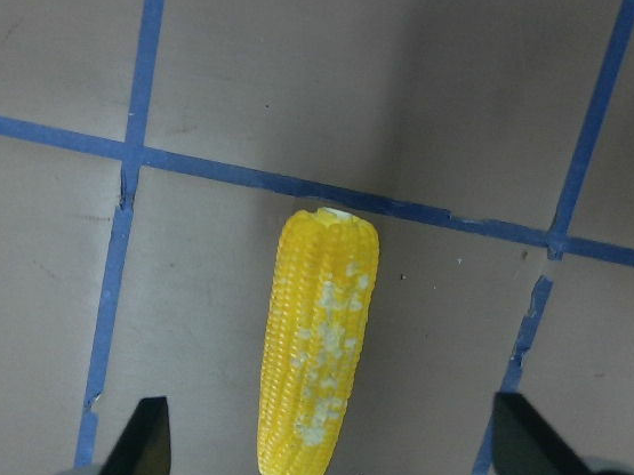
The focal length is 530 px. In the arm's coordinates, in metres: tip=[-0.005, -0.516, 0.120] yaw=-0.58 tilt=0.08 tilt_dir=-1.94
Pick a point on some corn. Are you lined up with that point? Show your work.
Corn: at (326, 264)
Spot straight below the gripper: (309, 300)
Offset right in the picture ≈ 0.008 m
Offset up in the picture ≈ 0.019 m
Picture right, in the arm's axes = (cos(yaw), sin(yaw)) = (cos(-0.58), sin(-0.58)) = (0.836, -0.548)
Picture up, in the arm's axes = (-sin(yaw), cos(yaw)) = (0.548, 0.836)
Move = offset right × picture right + offset up × picture up = 0.008 × (0.836, -0.548) + 0.019 × (0.548, 0.836) = (0.017, 0.011) m
Target = tip + move = (-0.005, -0.516) + (0.017, 0.011) = (0.012, -0.505) m
Length of the move = √(0.017² + 0.011²) = 0.02025 m
Lined up (within 0.02 m)? 0.02025 ≥ 0.02, so no
